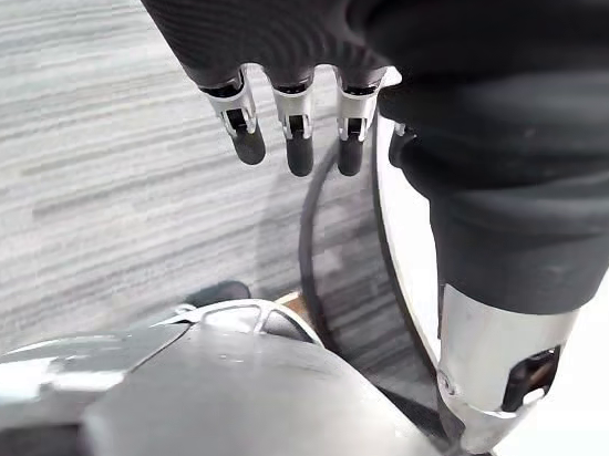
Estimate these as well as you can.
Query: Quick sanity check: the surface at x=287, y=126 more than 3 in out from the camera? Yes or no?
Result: Yes
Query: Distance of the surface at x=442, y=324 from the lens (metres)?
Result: Around 0.08 m
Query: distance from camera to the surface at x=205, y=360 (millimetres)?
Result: Around 174 mm
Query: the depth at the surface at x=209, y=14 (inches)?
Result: Around 3 in
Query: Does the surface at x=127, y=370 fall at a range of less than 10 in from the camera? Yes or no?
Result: Yes
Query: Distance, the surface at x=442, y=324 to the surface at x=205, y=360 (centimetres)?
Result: Around 13 cm
